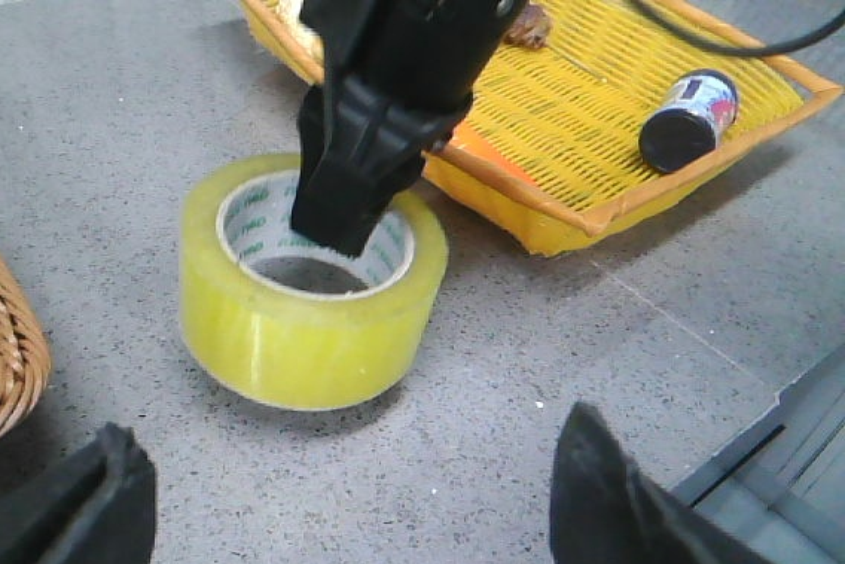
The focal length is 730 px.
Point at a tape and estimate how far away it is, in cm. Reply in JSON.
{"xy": [310, 307], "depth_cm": 27.1}
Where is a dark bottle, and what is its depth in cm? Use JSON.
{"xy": [691, 121], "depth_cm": 46.2}
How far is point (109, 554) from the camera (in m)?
0.092
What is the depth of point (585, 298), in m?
0.410
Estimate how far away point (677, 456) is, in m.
0.337
